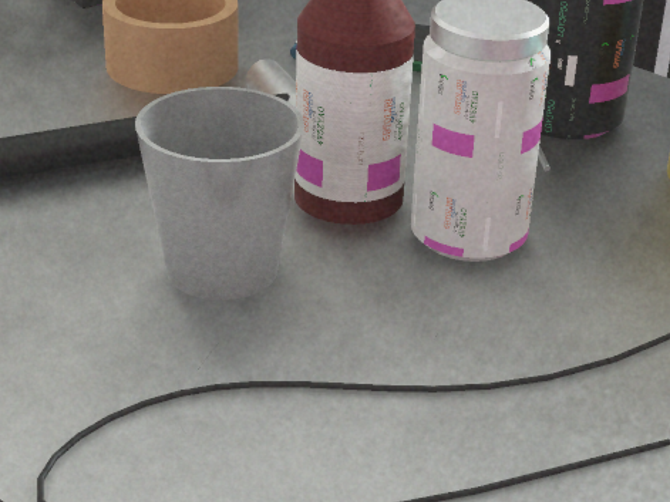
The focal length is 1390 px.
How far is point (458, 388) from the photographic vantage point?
68.2cm

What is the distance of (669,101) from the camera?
3.209ft

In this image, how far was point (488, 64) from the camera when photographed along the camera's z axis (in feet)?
2.367

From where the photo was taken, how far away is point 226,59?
97.0cm

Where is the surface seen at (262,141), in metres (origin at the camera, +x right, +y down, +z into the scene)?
(-0.040, -0.060, 0.764)

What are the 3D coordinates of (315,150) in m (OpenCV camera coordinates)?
(-0.011, -0.058, 0.801)

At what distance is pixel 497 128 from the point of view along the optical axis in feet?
2.418

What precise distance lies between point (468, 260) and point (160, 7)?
354mm

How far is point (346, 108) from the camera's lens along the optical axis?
0.779 m

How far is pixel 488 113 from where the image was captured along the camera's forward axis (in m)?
0.732

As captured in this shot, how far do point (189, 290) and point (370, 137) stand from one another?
5.40 inches

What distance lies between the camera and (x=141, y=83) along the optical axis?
3.143ft

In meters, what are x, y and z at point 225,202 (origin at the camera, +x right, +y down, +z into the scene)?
(-0.055, -0.024, 0.704)

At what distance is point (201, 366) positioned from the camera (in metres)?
0.695
